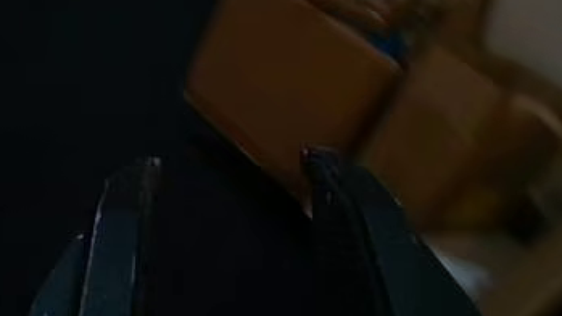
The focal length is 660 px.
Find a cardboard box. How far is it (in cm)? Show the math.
Position in the image: (285, 79)
Edge pixels: (206, 32), (359, 136)
Size in pixels = √((359 − 206)² + (136 − 32)²) = 185 px
Actual size ≈ 24.2 cm
Distance from the camera = focal length × actual size / size in pixels = 660 × 24.2 / 185 = 86.3 cm
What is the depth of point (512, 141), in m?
0.711
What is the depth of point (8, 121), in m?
0.907
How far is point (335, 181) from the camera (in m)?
0.096
